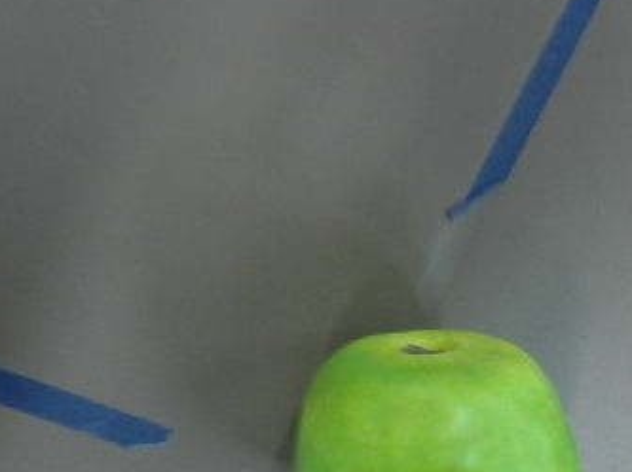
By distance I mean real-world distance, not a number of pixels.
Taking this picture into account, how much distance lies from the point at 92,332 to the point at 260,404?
63mm

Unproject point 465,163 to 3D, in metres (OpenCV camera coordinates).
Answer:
(0.051, -0.025, 0.299)

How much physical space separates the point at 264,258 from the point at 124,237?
0.150 feet

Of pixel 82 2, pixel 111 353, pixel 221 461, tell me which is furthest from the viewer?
pixel 221 461

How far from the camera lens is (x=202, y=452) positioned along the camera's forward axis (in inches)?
12.00

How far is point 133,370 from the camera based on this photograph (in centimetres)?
29.1

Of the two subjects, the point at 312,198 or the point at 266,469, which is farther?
the point at 266,469

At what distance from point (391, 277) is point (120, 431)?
0.341 feet

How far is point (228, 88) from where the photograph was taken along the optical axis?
273mm

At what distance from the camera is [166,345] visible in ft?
0.954

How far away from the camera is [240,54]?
27.0 cm

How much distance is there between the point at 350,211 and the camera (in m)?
0.294

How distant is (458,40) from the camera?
28.6cm

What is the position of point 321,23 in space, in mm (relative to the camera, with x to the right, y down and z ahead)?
(2, -67, 274)

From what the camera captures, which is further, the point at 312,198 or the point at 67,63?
the point at 312,198

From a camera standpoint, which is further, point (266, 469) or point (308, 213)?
point (266, 469)

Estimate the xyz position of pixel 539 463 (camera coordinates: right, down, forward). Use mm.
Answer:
(65, 66, 258)

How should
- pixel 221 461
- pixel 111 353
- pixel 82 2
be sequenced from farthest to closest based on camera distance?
1. pixel 221 461
2. pixel 111 353
3. pixel 82 2

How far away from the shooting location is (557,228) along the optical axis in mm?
315

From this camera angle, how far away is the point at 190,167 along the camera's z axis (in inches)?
10.89

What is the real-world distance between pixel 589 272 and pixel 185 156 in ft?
0.504

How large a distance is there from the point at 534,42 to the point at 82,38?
14.7 centimetres
